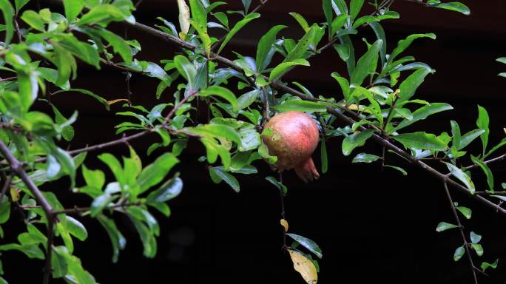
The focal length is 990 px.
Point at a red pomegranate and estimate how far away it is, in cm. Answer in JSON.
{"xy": [293, 143], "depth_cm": 106.0}
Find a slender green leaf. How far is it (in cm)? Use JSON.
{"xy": [421, 141], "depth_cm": 112.4}
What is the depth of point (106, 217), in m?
0.867
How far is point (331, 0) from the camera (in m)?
1.211
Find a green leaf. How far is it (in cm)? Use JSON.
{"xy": [424, 114], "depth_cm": 114.1}
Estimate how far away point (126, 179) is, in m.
0.853
